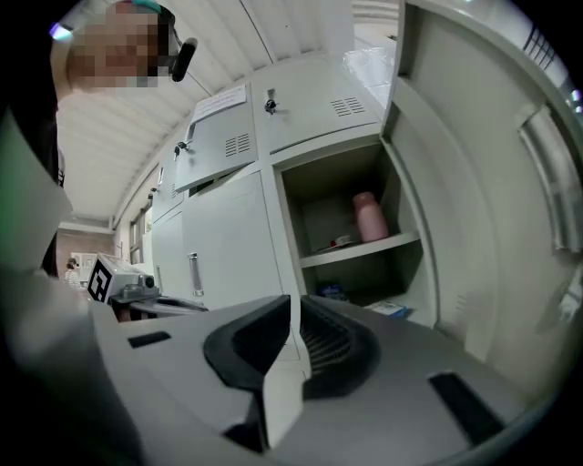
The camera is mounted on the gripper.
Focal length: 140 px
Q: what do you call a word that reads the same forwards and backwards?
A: it's called a palindrome, like "level".
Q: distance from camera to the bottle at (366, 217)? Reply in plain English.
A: The photo places the bottle at (366, 217) at a depth of 34.4 centimetres.
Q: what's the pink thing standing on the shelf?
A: looks like a pink bottle or tumbler
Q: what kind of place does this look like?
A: it looks like an indoor room with a row of light grey cabinets along the wall.
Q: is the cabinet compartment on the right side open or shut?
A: it's open
